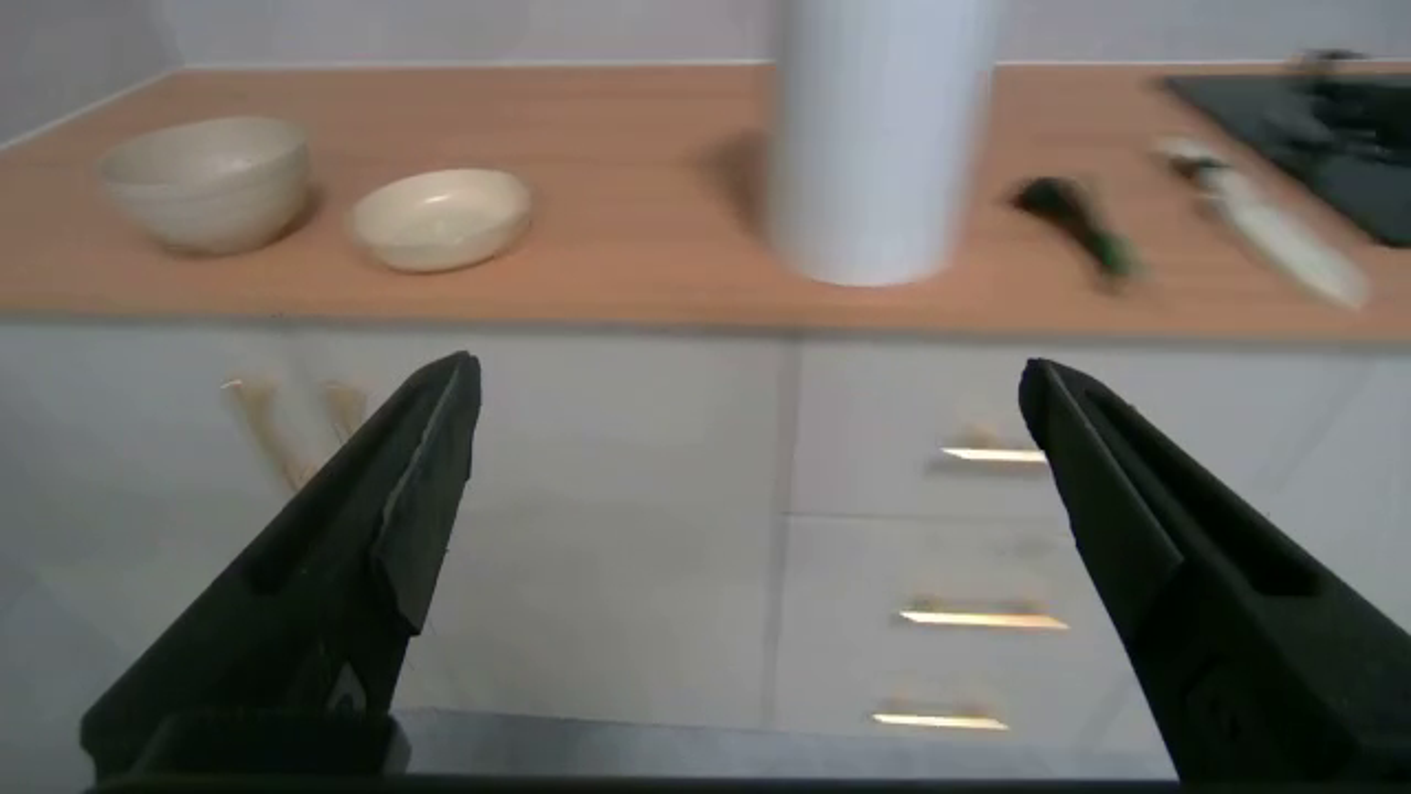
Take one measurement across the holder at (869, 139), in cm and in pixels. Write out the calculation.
Actual size ~ 13.1 cm
Edge pixels: (771, 134), (975, 146)
Size in the image = sqrt((975 - 771)**2 + (146 - 134)**2) = 204 px
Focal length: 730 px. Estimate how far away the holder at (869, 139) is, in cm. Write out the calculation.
Depth = focal length * actual size / size in the image = 730 * 13.1 / 204 = 46.9 cm
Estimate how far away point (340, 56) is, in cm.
97.8
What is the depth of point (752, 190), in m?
0.618
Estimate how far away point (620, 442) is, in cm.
61.0
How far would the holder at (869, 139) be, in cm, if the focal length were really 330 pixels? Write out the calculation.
Depth = focal length * actual size / size in the image = 330 * 13.1 / 204 = 21.2 cm
